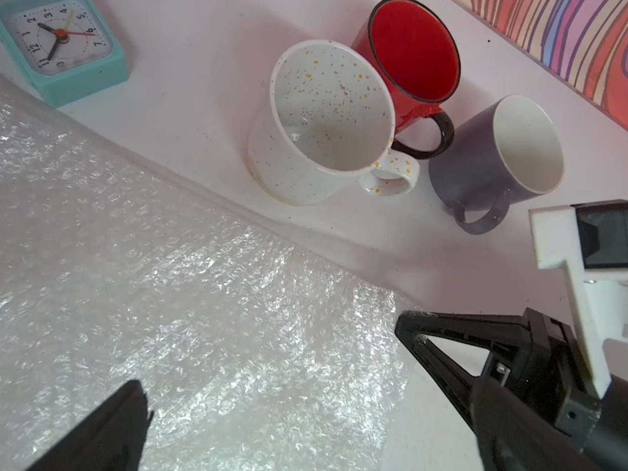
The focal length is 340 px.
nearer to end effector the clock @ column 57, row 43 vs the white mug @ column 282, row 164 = white mug
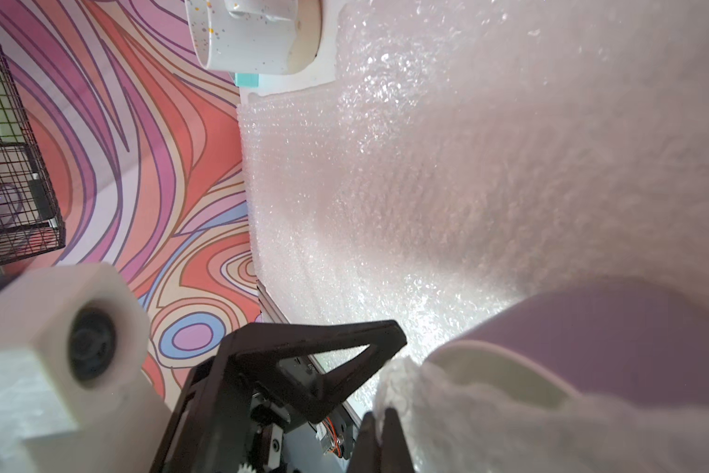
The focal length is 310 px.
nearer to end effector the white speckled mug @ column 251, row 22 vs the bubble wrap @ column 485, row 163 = bubble wrap
